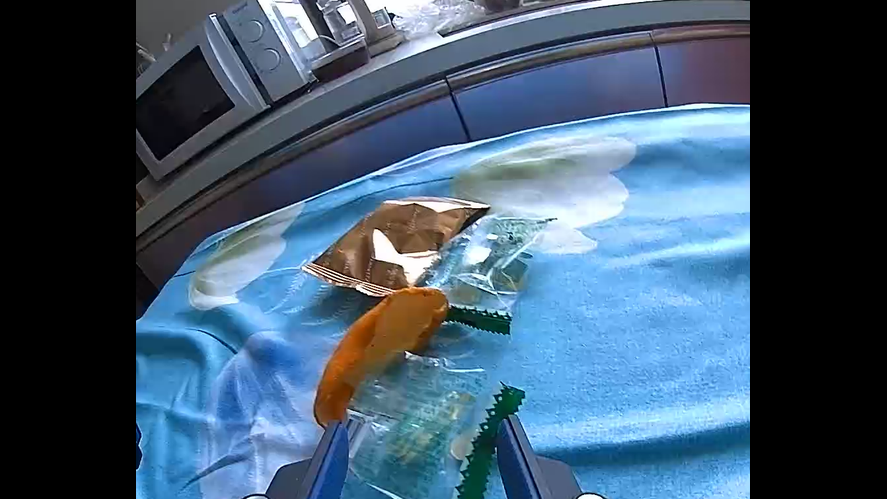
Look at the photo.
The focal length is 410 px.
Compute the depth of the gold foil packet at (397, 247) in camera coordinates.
Roughly 10 in.

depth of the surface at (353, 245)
Roughly 10 in.

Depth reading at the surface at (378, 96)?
Roughly 22 in.

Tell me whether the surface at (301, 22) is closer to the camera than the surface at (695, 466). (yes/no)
No.

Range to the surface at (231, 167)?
Roughly 24 in.

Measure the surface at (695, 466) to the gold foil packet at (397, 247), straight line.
Roughly 8 in.

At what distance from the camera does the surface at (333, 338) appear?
Roughly 9 in.

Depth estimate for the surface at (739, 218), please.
Roughly 7 in.

